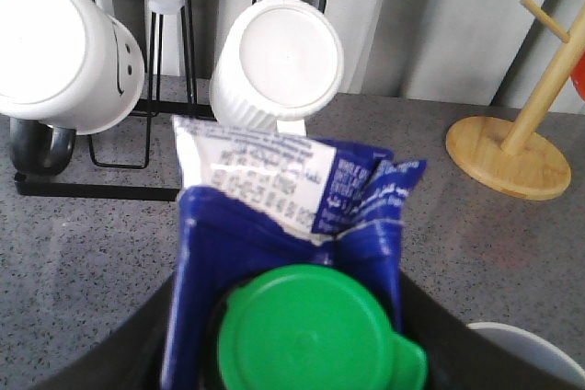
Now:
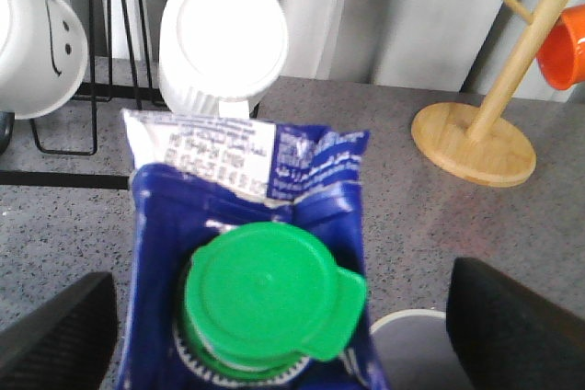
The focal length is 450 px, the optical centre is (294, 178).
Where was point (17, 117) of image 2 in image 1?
[79, 133]
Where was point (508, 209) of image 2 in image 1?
[546, 222]
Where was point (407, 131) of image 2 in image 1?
[441, 144]
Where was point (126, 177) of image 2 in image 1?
[175, 190]
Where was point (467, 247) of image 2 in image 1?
[509, 260]
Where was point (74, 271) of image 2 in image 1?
[134, 281]
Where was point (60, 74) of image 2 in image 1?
[122, 93]
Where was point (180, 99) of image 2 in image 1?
[237, 117]
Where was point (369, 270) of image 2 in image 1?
[416, 282]
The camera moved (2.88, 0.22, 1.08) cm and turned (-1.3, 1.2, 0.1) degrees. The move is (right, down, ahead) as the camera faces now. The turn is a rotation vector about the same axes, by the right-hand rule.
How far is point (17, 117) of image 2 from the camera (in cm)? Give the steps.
In image 1: (79, 133)
Lens distortion: small
Without the rotation = (79, 133) rotated by (1.3, -1.2, -0.1) degrees = (67, 123)
Parallax in x = 67 - 17 = 50 px
Pixels from centre = 67 - 294 = -227 px
Depth = (focal length × move right - pixels from centre × move ahead) / parallax = (450 × 2.88 - (-227) × 1.08) / 50 = (1296 - (-245.16)) / 50 = 1541.16 / 50 = 30.8 cm
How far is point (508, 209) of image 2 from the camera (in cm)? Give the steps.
In image 1: (546, 222)
Lens distortion: small
Without the rotation = (546, 222) rotated by (1.3, -1.2, -0.1) degrees = (533, 211)
Parallax in x = 533 - 508 = 25 px
Pixels from centre = 533 - 294 = 239 px
Depth = (focal length × move right - pixels from centre × move ahead) / parallax = (450 × 2.88 - 239 × 1.08) / 25 = (1296 - 258.12) / 25 = 1037.88 / 25 = 41.5 cm
